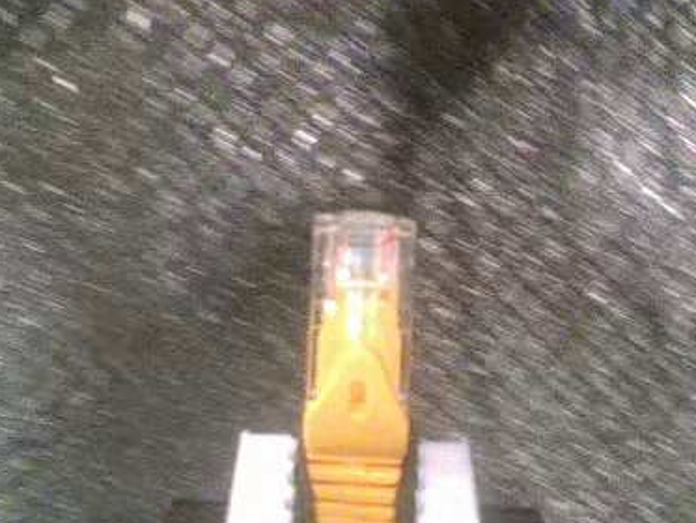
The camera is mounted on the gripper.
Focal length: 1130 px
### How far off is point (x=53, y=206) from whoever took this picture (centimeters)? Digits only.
36.3

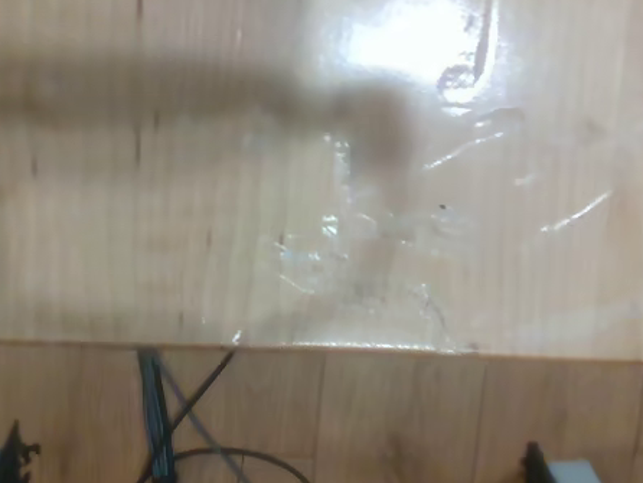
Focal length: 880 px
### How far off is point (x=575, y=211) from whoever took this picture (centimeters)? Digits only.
25.5

